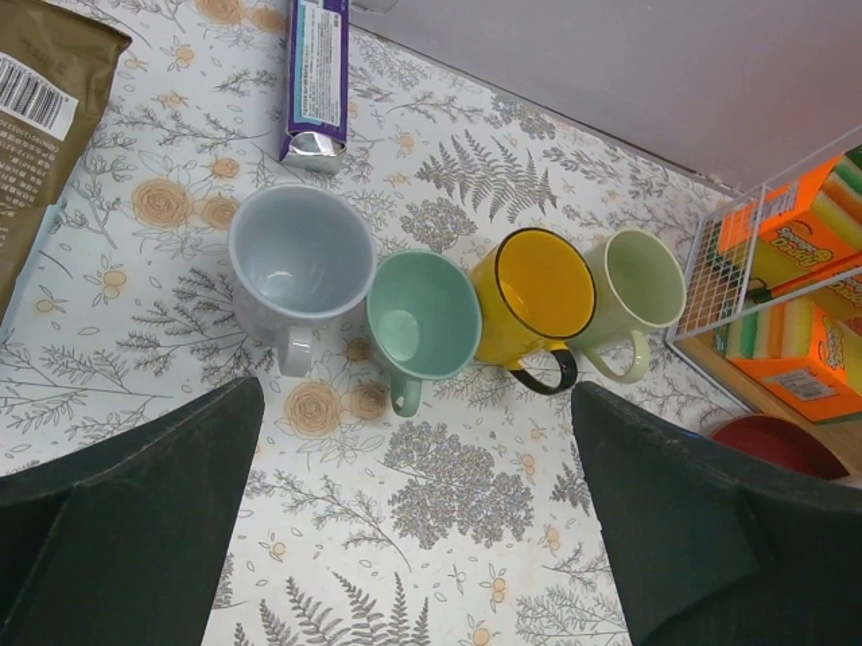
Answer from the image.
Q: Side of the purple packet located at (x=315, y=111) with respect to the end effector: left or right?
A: left
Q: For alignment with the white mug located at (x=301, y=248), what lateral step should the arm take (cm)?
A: left by 7.9 centimetres
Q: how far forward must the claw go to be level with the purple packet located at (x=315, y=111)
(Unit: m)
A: ~0.302 metres
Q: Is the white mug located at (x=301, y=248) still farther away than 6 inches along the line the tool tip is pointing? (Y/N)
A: Y
